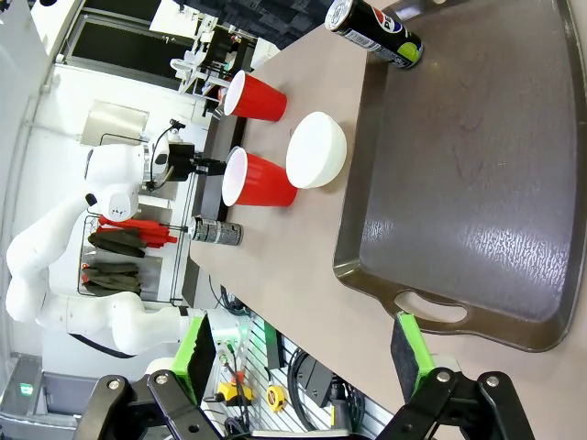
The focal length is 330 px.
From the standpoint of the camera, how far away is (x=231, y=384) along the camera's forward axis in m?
0.901

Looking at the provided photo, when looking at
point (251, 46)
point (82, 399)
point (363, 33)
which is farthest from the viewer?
point (82, 399)

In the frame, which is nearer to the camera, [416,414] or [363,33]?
[416,414]

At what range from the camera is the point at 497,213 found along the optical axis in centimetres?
25.8

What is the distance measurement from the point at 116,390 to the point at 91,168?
2.151 ft

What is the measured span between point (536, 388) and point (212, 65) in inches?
110.67

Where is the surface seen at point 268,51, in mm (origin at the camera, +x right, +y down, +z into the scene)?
(-221, -1309, 2244)

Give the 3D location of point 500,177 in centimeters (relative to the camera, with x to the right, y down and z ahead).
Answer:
(18.2, -4.5, 25.9)

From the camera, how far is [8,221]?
2.649 meters

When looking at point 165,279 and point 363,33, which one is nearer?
point 363,33

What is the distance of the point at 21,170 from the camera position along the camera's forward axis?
2.694m

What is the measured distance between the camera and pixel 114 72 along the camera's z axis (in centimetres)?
294.9

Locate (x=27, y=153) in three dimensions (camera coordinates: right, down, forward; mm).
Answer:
(-2925, -800, 2700)

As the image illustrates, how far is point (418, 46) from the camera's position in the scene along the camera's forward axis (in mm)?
343

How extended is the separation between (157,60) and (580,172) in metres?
3.870

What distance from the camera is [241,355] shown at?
3.126 feet

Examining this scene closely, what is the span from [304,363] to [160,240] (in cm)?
334.2

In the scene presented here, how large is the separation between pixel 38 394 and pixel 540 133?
4.652 metres

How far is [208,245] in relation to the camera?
94.0 centimetres

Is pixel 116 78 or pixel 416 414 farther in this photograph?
pixel 116 78

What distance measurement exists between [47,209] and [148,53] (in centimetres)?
205.4

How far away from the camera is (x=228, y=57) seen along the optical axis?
2468 millimetres

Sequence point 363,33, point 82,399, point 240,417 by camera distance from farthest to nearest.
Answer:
point 82,399 > point 240,417 > point 363,33
